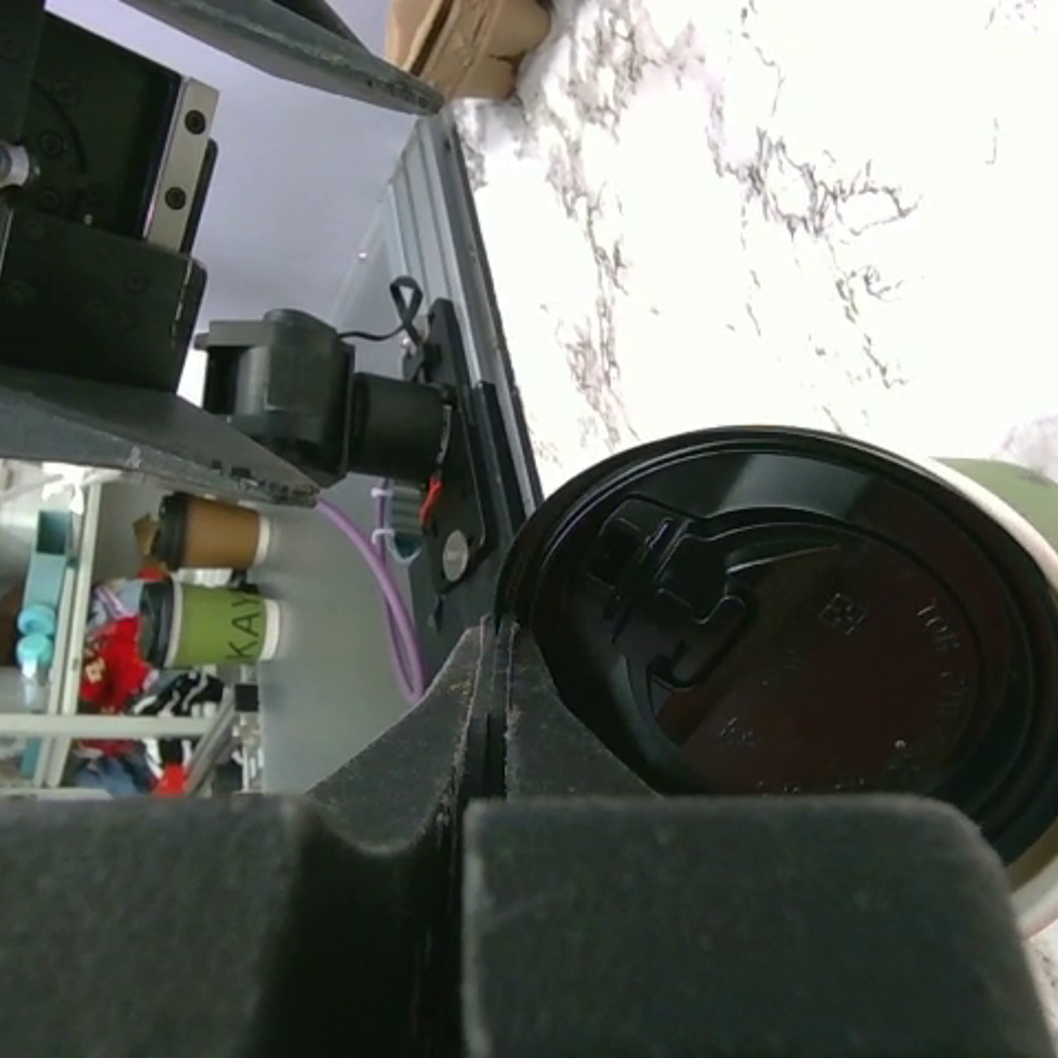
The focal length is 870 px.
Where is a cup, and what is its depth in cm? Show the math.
Position in the image: (195, 627)
Edge pixels: (210, 587), (210, 664)
Size in the image = 664 - 587 = 77 px
Physical size ≈ 7.4 cm
Distance from the camera = focal length × physical size / size in the image = 870 × 7.4 / 77 = 83.6 cm
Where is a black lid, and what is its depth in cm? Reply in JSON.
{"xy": [774, 611], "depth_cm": 17.0}
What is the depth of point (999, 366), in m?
0.242
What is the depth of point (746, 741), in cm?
17.7
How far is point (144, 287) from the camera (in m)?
0.226
